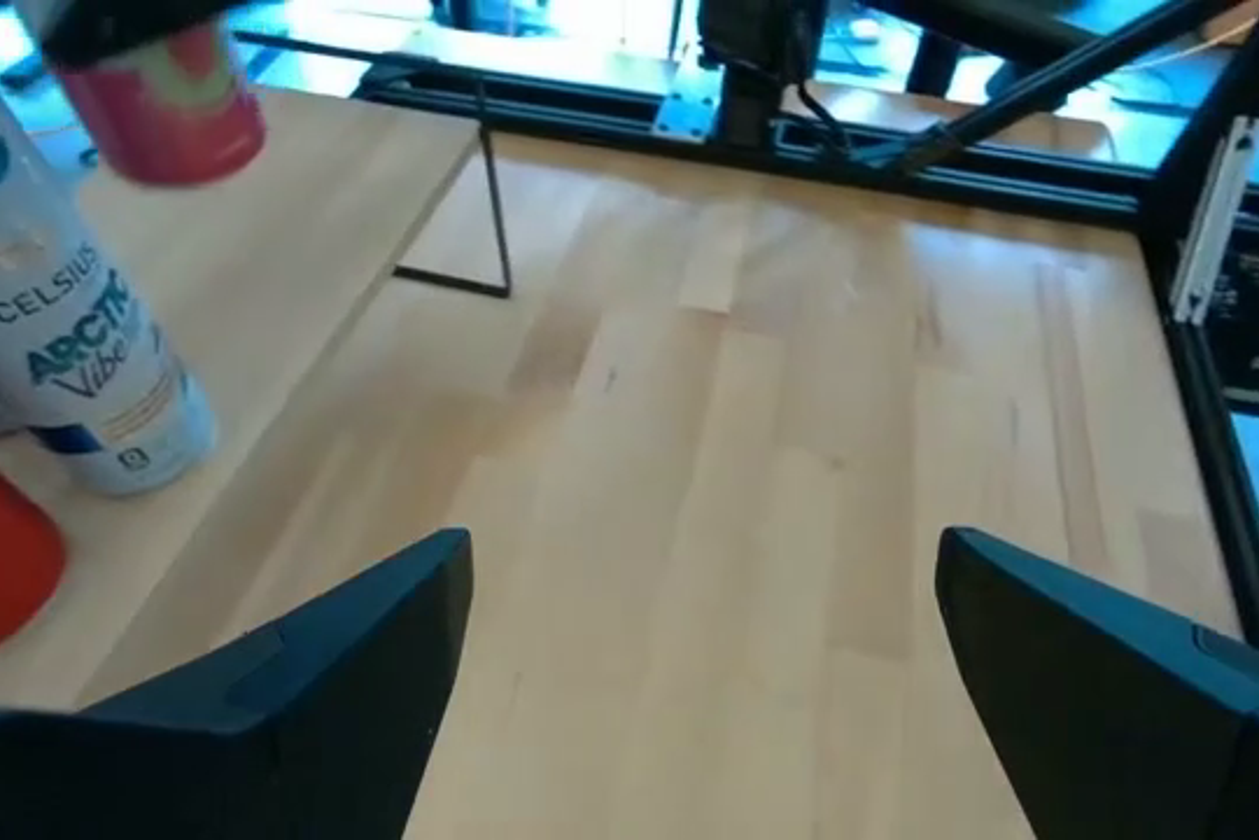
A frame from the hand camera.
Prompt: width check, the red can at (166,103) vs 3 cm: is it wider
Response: Yes.

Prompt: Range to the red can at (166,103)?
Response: Approx. 26.4 cm.

